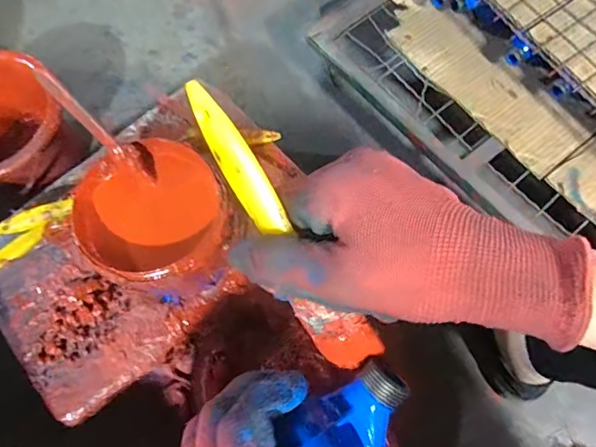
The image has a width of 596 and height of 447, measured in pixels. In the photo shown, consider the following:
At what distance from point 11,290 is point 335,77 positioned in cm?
58.5

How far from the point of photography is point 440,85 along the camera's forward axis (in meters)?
0.70

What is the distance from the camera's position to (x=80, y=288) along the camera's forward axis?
0.54 metres

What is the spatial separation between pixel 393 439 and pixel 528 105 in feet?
1.64

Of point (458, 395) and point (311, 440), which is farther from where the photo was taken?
point (458, 395)

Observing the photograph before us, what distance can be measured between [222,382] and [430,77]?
517 mm

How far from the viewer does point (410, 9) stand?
74.2 centimetres

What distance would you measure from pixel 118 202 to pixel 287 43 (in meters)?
0.51

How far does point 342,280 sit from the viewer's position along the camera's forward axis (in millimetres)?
206

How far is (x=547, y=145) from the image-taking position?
65.6 cm

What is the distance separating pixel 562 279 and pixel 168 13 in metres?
0.93

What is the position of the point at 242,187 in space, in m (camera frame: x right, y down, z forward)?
(-0.026, -0.017, 0.222)

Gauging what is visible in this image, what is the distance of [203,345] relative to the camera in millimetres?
618

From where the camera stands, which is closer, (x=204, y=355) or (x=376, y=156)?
(x=376, y=156)

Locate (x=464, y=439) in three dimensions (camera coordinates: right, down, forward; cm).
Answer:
(21.8, 28.4, 63.9)

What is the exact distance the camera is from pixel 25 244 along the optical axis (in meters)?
0.57

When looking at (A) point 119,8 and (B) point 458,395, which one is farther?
(A) point 119,8

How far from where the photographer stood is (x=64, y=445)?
0.76 metres

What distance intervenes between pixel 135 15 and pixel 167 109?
0.45 metres

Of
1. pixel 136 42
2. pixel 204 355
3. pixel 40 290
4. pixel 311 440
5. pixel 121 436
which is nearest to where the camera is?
pixel 311 440

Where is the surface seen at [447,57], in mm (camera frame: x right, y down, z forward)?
(222, -246, 711)

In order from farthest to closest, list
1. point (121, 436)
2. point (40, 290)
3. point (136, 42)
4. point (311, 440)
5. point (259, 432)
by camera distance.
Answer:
1. point (136, 42)
2. point (121, 436)
3. point (40, 290)
4. point (311, 440)
5. point (259, 432)

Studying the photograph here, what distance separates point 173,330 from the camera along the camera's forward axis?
0.53 meters
